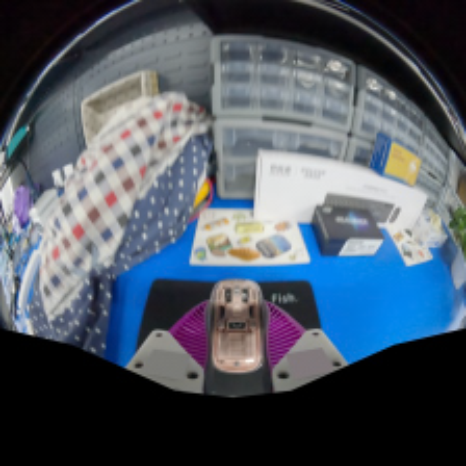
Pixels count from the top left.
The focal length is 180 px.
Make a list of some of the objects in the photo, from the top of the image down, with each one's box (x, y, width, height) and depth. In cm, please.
- checkered cloth: [40, 94, 170, 224], 21.0 cm
- clear plastic drawer cabinet: [214, 119, 133, 81], 33.8 cm
- clear plastic drawer cabinet: [345, 135, 29, 31], 30.4 cm
- checkered cloth: [29, 135, 183, 227], 29.3 cm
- white keyboard box: [254, 150, 172, 79], 32.4 cm
- small black box: [312, 206, 73, 50], 28.8 cm
- sticker sheet: [189, 208, 121, 58], 35.2 cm
- black mouse pad: [137, 279, 183, 68], 25.1 cm

